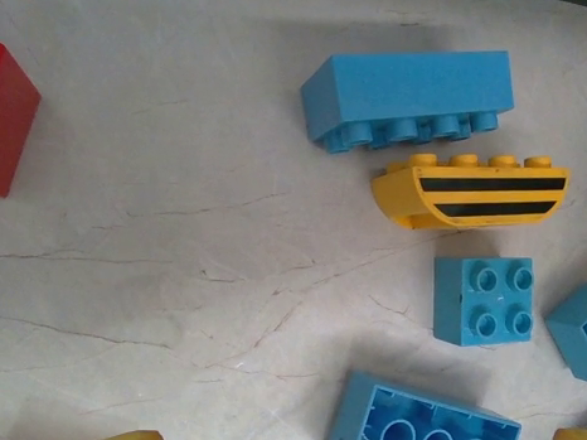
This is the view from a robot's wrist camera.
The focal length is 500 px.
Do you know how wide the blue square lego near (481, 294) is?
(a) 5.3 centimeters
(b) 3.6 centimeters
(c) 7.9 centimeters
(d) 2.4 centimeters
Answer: (b) 3.6 centimeters
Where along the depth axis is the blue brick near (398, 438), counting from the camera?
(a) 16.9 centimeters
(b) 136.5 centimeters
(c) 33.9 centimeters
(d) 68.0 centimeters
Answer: (a) 16.9 centimeters
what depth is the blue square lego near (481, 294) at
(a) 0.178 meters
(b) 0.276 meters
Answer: (a) 0.178 meters
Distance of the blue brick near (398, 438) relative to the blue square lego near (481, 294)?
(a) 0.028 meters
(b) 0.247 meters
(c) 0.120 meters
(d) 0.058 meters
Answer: (d) 0.058 meters
